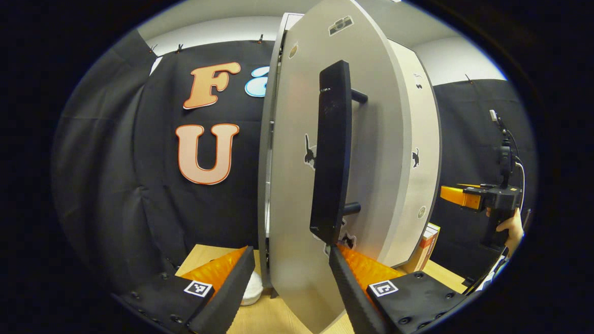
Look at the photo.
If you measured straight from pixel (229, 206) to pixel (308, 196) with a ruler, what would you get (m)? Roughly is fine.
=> About 0.67 meters
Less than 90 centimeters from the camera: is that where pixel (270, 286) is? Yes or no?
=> Yes
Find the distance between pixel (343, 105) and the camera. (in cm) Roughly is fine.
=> About 10 centimeters
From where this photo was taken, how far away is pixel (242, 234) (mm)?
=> About 764 millimeters
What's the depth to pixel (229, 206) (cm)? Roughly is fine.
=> About 74 centimeters
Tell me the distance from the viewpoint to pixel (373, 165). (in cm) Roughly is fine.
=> About 12 centimeters
